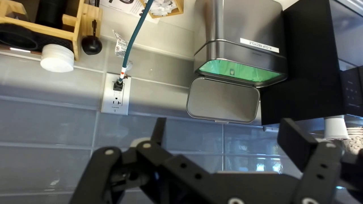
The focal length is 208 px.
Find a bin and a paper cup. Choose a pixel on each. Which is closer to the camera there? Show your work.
Bin: pixel (255, 22), depth ≈ 52.6 cm
Paper cup: pixel (335, 128), depth ≈ 46.8 cm
Depths: 46.8 < 52.6
Closer to the camera: paper cup
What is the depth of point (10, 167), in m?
0.47
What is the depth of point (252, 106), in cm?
63.7
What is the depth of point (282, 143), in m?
0.15
